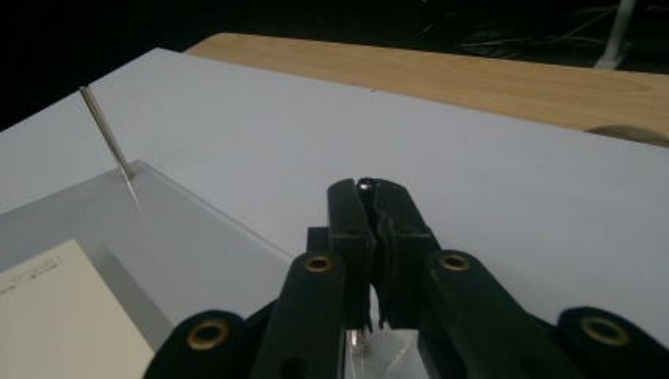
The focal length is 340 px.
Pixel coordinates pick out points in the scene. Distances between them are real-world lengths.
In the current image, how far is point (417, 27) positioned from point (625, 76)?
54.28 inches

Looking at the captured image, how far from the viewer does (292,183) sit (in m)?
0.206

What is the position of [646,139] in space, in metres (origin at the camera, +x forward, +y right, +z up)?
(0.191, 0.175, 0.028)

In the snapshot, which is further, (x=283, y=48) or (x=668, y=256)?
(x=283, y=48)

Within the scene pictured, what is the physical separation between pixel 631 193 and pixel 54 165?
0.410m

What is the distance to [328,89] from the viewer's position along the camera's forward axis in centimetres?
27.8

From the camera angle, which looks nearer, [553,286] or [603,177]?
[553,286]

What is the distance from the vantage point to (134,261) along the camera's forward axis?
0.191 metres

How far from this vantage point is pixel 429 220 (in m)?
0.162

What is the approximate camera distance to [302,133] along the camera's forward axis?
0.242 meters

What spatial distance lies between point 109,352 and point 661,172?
259 millimetres

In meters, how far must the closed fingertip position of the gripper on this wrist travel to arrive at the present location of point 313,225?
0.070

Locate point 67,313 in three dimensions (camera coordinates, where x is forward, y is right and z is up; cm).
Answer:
(17.5, -13.7, -6.4)

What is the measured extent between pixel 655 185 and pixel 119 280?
10.33 inches

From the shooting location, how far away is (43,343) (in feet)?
0.542

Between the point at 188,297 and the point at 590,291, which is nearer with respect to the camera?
the point at 590,291

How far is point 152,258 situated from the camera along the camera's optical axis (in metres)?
0.189

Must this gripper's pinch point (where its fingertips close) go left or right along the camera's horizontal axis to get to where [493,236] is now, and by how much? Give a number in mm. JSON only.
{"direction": "right", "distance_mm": 60}

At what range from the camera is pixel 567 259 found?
5.25 inches

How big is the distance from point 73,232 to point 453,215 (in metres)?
0.238

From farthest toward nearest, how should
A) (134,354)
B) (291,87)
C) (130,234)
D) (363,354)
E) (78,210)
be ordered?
(291,87)
(78,210)
(130,234)
(134,354)
(363,354)

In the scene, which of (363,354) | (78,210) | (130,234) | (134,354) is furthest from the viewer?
(78,210)

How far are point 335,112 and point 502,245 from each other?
0.150 meters

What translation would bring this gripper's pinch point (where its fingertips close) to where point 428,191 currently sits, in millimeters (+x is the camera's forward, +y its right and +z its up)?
(63, 39, 5)

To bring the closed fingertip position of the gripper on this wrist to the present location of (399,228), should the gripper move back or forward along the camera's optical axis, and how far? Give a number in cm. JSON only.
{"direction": "back", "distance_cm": 3.3}

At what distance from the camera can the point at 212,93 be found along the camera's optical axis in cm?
32.9

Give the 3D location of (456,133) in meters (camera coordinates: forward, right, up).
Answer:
(0.203, 0.073, 0.033)
